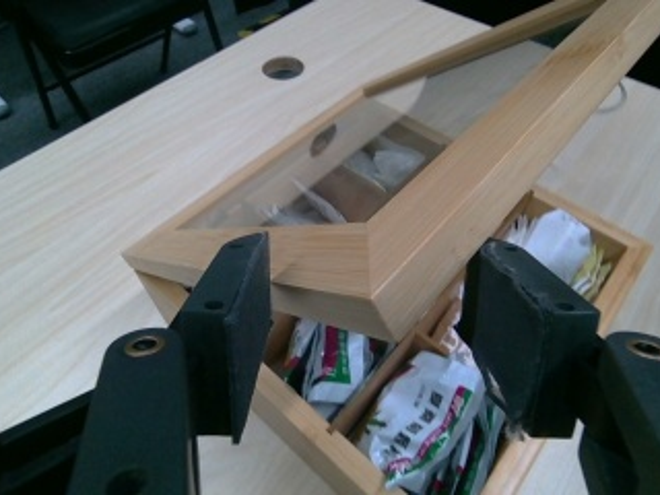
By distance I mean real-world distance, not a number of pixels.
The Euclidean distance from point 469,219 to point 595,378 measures 1.6 in.
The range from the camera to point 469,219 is 3.8 in.
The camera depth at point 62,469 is 2.4 in.
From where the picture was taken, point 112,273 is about 13.9 in away.
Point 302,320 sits 10.2 in from the camera.
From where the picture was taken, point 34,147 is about 53.8 in away.
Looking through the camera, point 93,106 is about 58.0 in away.
